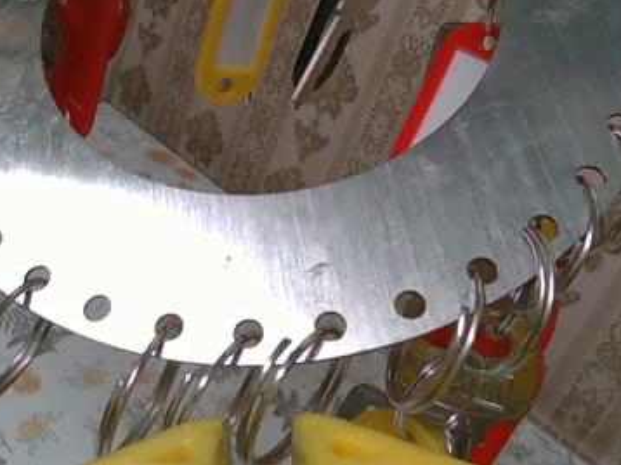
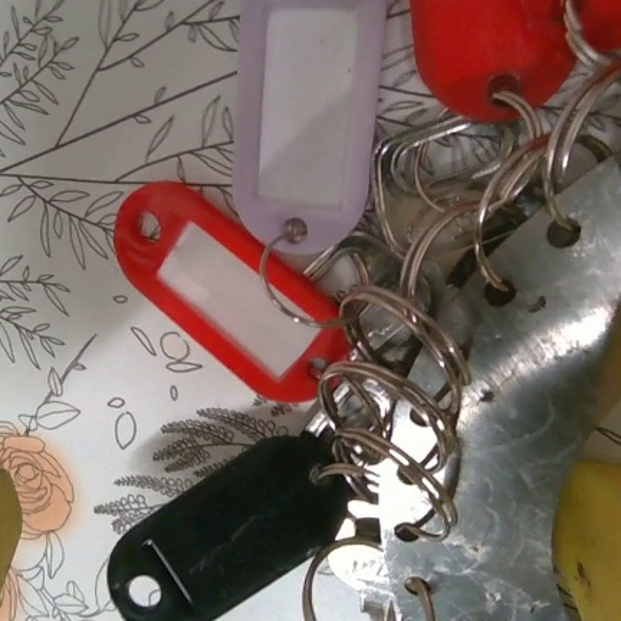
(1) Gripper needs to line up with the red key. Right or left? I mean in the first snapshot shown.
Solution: left
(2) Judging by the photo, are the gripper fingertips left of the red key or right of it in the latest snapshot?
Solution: left
